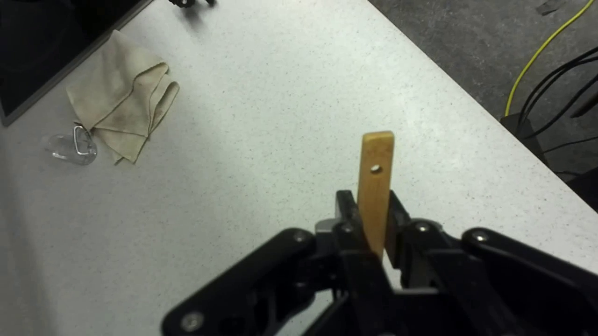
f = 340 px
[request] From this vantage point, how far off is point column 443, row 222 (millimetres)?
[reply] 338 mm.
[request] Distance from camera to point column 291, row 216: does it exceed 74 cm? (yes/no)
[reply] No.
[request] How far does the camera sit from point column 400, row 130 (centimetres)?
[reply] 37.6 cm.
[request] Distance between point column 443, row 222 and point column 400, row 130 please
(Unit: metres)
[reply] 0.107 m.
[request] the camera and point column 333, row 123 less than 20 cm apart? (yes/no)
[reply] No.
